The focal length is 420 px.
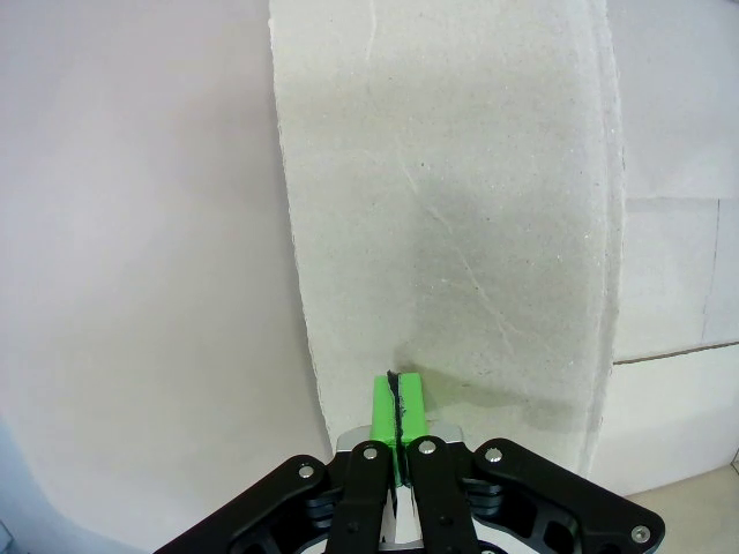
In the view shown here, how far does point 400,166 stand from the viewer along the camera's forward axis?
0.460ft

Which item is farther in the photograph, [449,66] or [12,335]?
[12,335]

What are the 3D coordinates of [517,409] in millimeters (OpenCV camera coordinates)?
(62, 52, 158)

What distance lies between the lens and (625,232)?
0.187 m

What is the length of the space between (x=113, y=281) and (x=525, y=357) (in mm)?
232

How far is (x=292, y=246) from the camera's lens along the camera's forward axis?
0.686 ft

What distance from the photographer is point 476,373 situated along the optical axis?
0.156 m

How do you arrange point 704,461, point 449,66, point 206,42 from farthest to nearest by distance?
point 704,461 > point 206,42 > point 449,66

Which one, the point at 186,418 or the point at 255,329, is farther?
the point at 186,418

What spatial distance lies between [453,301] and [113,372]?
235mm

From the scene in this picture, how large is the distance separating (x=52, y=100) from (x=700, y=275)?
0.411 m

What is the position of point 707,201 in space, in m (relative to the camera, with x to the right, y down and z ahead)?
(0.192, -0.045, 0.176)

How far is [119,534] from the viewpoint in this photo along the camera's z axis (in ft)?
1.040

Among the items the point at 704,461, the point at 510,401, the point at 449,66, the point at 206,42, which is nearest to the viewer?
the point at 449,66

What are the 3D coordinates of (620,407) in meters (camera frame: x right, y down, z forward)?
(0.158, 0.079, 0.219)

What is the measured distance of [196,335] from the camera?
0.230 m

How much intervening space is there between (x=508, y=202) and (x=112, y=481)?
0.370 m

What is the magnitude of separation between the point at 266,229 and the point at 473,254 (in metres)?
0.111

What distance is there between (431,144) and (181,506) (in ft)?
1.058

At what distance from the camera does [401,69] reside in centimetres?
12.9

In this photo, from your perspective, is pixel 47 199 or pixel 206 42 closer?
pixel 206 42

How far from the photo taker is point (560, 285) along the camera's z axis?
14.1 cm

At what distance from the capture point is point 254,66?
18.3 cm
